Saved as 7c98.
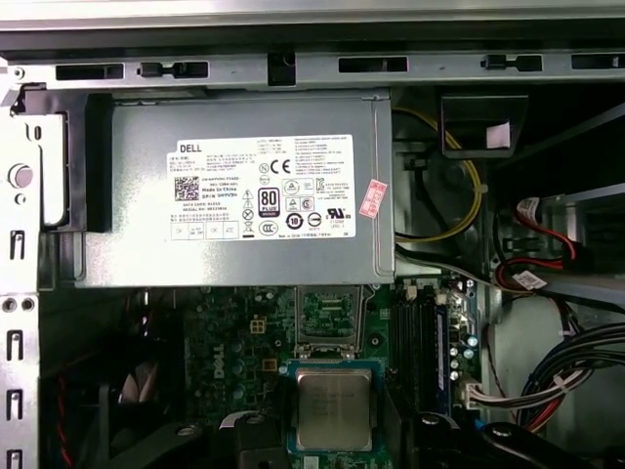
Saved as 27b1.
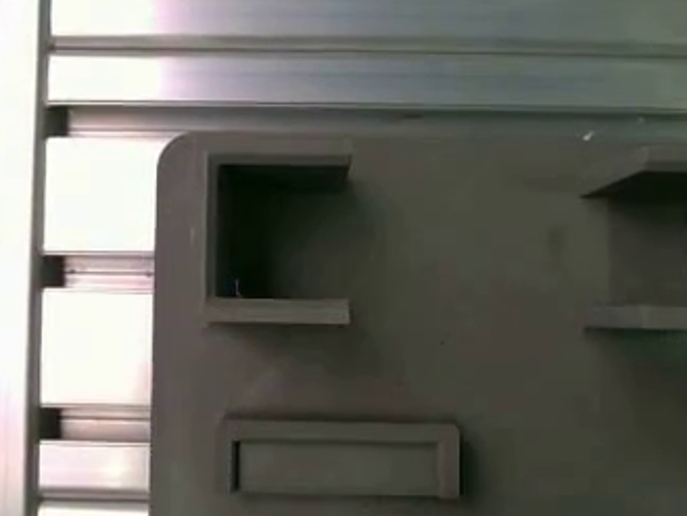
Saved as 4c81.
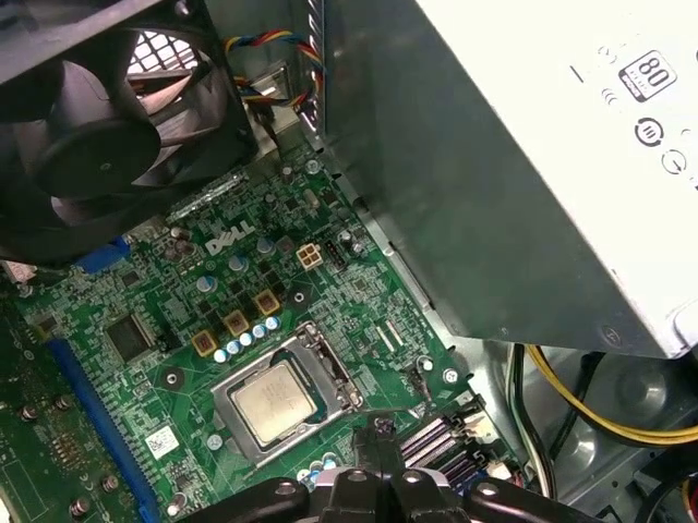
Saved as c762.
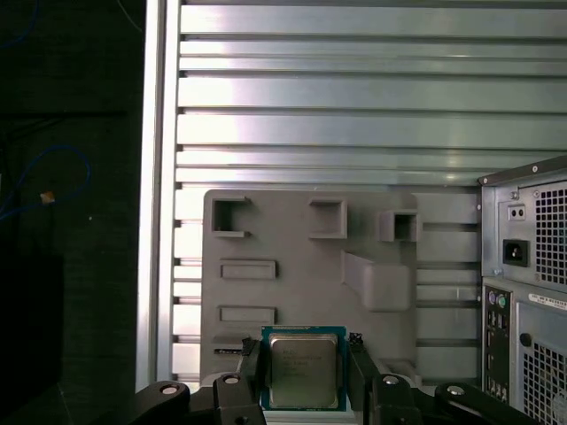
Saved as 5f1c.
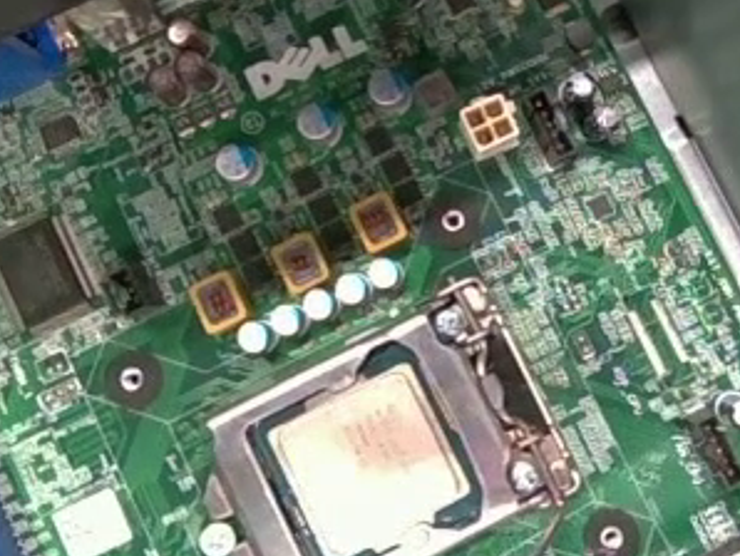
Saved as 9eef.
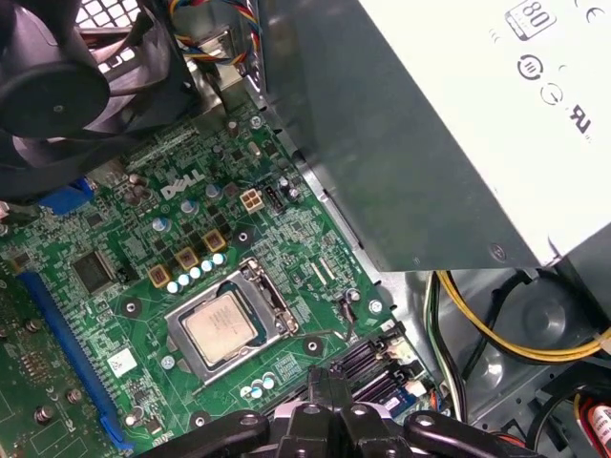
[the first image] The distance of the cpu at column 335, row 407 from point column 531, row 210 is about 18 cm.
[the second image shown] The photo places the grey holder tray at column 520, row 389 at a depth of 21 cm.
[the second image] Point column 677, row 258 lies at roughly 21 cm from the camera.
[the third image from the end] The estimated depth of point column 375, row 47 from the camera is 37 cm.
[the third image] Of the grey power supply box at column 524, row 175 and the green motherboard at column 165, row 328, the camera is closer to the grey power supply box.
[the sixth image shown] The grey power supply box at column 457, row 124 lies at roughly 9 cm from the camera.
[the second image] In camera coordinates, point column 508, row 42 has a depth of 22 cm.
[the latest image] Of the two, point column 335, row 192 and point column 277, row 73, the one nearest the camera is point column 277, row 73.
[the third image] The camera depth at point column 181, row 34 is 10 cm.
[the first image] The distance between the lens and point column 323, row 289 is 30 cm.
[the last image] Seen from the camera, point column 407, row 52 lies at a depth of 9 cm.
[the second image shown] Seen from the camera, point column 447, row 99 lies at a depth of 22 cm.
